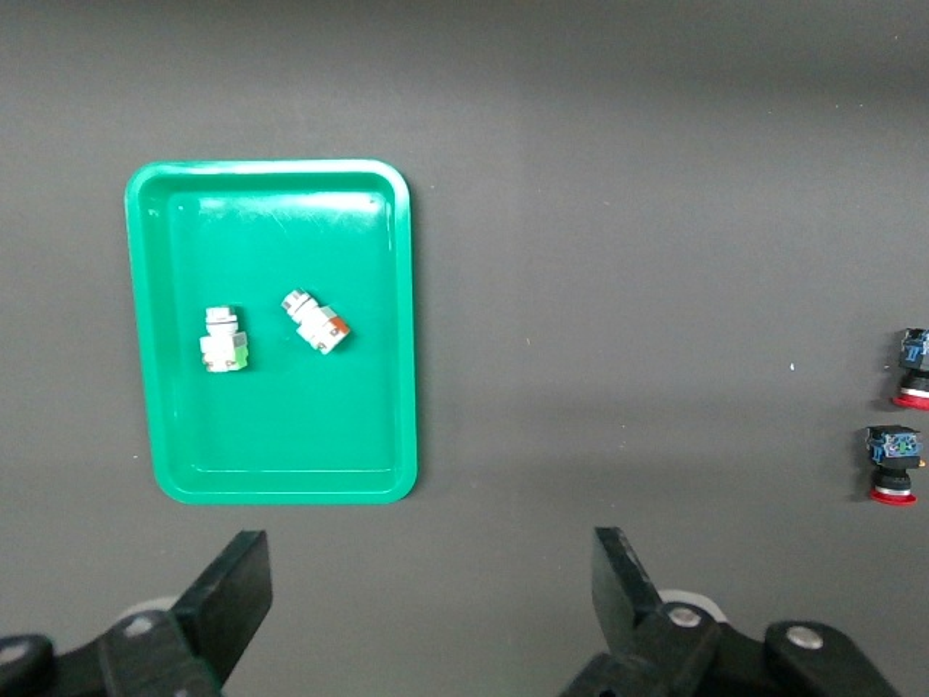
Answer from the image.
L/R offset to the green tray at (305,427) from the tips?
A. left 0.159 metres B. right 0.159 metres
A
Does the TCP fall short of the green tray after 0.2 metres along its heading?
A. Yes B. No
A
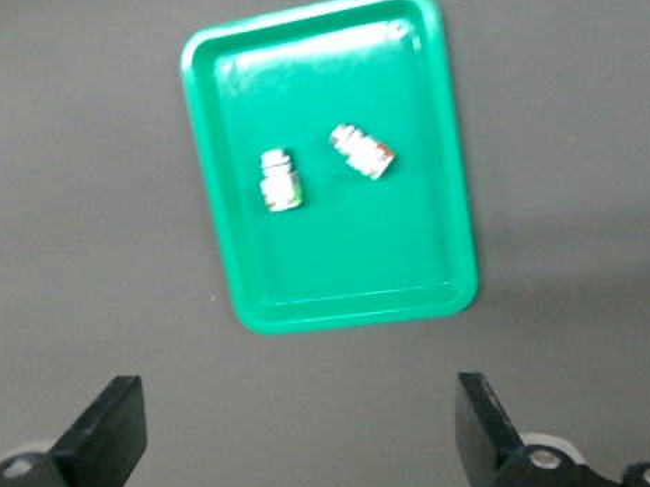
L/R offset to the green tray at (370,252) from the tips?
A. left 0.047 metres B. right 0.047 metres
B
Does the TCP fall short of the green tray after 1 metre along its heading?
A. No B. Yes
A
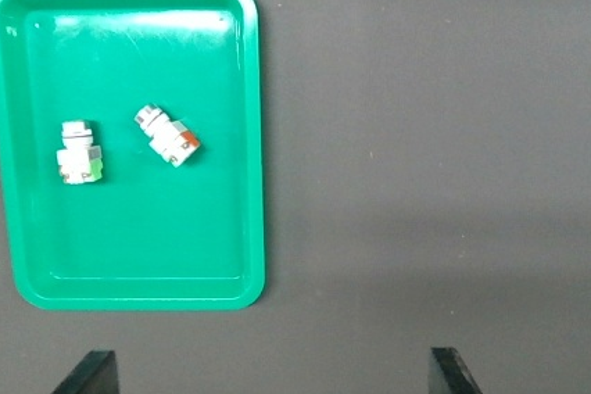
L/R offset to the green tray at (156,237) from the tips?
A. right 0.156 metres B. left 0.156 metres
B
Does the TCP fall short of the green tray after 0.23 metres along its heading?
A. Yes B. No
A
